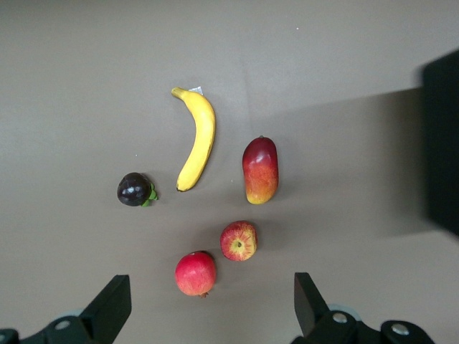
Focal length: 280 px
For the fingers to point straight at the banana, how much horizontal and vertical travel is needed? A rough figure will do.
Answer:
Left 5 cm and up 16 cm.
how much to nudge the hand left or right for the small round apple seen at (238,238)
A rough figure will do.
Answer:
Right 2 cm.
Robot, is the plain red round fruit seen at (195,270) under 50 cm from your finger tips? Reply YES or NO.
Answer:
YES.
